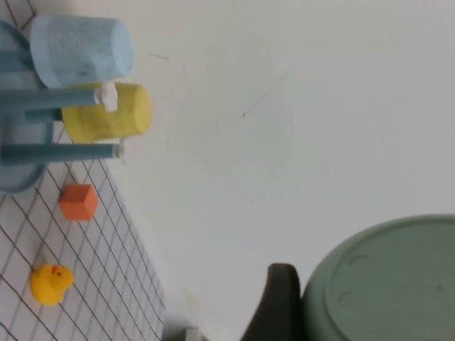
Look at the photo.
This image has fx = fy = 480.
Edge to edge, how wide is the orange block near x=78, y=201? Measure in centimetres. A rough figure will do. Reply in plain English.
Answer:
The true width of the orange block near x=78, y=201 is 5 centimetres.
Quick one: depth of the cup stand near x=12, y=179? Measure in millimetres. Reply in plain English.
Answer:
The depth of the cup stand near x=12, y=179 is 551 millimetres.
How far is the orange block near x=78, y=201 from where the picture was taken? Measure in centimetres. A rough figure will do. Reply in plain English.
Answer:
The orange block near x=78, y=201 has a depth from the camera of 64 centimetres.
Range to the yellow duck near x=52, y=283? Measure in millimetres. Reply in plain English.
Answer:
From the viewpoint of this photo, the yellow duck near x=52, y=283 is 570 millimetres away.
